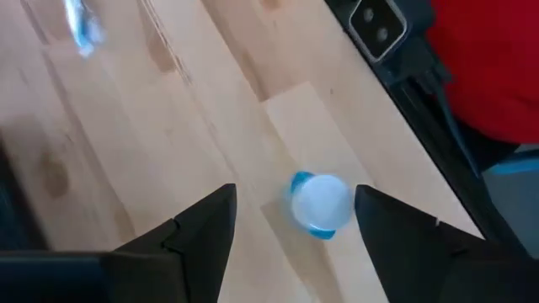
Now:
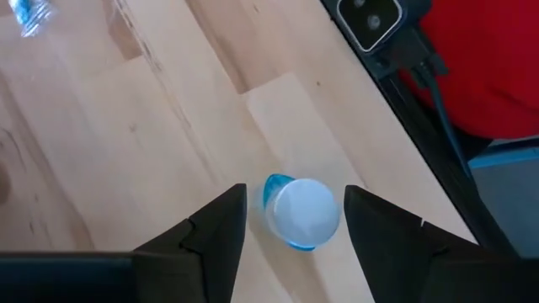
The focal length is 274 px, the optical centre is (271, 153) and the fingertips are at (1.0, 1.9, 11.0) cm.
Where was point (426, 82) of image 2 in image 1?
[433, 89]
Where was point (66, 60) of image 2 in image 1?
[113, 74]
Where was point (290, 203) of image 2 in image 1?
[311, 195]
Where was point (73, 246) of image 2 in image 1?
[117, 231]
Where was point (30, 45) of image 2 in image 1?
[86, 63]
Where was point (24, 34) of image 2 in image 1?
[80, 53]
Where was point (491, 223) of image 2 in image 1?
[500, 222]
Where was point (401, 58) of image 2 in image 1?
[409, 66]
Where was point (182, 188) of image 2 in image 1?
[208, 184]
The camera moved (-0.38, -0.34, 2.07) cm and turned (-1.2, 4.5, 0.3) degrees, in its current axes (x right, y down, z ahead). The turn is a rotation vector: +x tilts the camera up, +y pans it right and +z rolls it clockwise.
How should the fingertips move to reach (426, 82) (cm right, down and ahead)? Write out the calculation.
Match in image 1: (433, 89)
Lens distortion: small
Without the rotation = (433, 89) rotated by (1.2, -4.5, -0.3) degrees = (406, 85)
Disparity in x = 406 - 426 = -20 px
Pixels from centre = 406 - 271 = 135 px
Depth = (focal length × move right - pixels from centre × move ahead) / disparity = (274 × (-0.38) - 135 × 2.07) / (-20) = (-104.12 - 279.45) / (-20) = -383.57 / (-20) = 19.2 cm
Right of the camera ≈ 11.1 cm
Down from the camera ≈ -5.1 cm
Offset = (right, down, depth) - fingertips = (11.1, -5.1, 19.2) - (1.0, 1.9, 11.0) = (10.1, -7.0, 8.2) cm
Would the fingertips close on that exact spot? no
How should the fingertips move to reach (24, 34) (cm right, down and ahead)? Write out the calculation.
Match in image 1: (80, 53)
Lens distortion: small
Without the rotation = (80, 53) rotated by (1.2, -4.5, -0.3) degrees = (44, 41)
Disparity in x = 44 - 24 = 20 px
Pixels from centre = 44 - 271 = -227 px
Depth = (focal length × move right - pixels from centre × move ahead) / disparity = (274 × (-0.38) - (-227) × 2.07) / 20 = (-104.12 - (-469.89)) / 20 = 365.77 / 20 = 18.3 cm
Right of the camera ≈ -16.7 cm
Down from the camera ≈ -8.0 cm
Offset = (right, down, depth) - fingertips = (-16.7, -8.0, 18.3) - (1.0, 1.9, 11.0) = (-17.7, -9.9, 7.3) cm
Would the fingertips close on that exact spot? no
